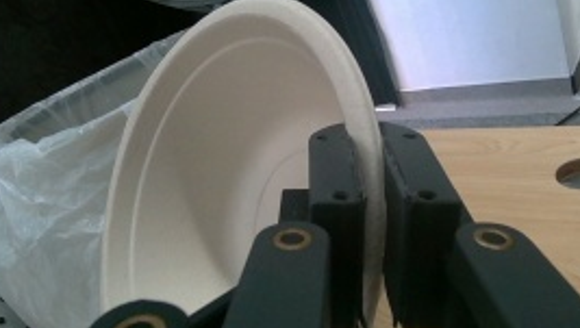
Prompt: Point (413, 114) is how far from the camera in centimeters? A rough figure will do. Reply in plain English.
Response: Approximately 202 centimeters.

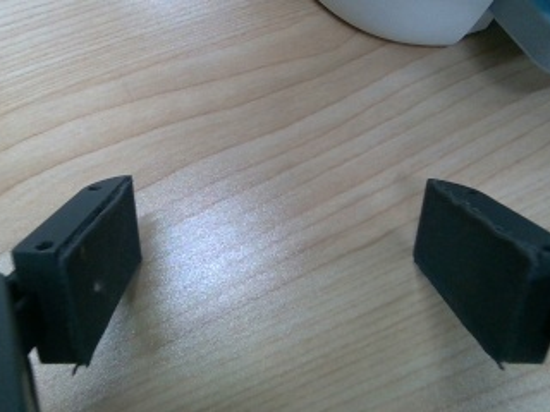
Prompt: Point (396, 157) is how far from the camera in centimeters? A rough figure will do. Reply in plain English.
Response: Approximately 12 centimeters.

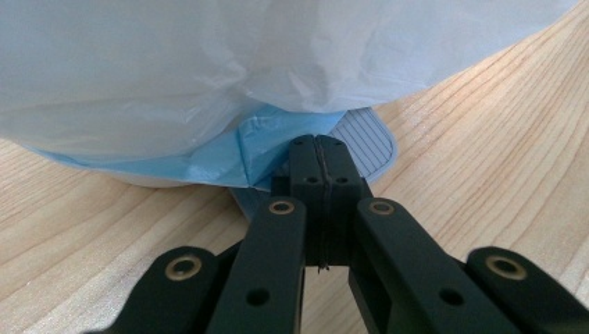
Prompt: Point (573, 102) is how far from the camera in centimeters? A rough figure will do. Reply in plain English.
Response: Approximately 16 centimeters.

